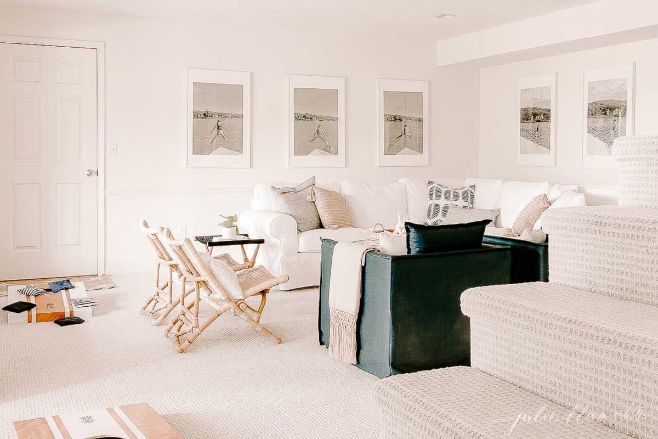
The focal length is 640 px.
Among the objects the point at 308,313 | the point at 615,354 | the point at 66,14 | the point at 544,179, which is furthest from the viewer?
the point at 544,179

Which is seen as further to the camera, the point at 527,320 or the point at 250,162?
the point at 250,162

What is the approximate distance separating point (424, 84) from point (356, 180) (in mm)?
1505

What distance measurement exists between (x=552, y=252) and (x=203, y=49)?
220 inches

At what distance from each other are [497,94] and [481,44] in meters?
0.99

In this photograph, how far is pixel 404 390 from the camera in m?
1.67

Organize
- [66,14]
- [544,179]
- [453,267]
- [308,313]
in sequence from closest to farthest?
[453,267] → [308,313] → [66,14] → [544,179]

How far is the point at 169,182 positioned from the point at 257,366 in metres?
3.51

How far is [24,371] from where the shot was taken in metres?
3.60

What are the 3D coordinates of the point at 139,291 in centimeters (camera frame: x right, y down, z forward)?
(-172, 65, 582)

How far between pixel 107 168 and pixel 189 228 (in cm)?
103

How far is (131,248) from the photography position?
666 cm

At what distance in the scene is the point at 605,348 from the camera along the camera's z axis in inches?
57.3

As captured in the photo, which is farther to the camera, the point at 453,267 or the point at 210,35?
the point at 210,35

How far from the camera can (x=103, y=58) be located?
21.1 ft

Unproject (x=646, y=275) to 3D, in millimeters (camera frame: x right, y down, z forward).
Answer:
(831, 147, 1688)

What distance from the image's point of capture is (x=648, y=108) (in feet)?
20.3

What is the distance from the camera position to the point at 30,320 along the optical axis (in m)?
4.73

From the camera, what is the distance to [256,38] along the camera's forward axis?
7.05 meters

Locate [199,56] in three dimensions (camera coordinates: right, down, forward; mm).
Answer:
(-1364, -1723, 6812)

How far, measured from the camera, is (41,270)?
639cm

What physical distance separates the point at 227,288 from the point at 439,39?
197 inches
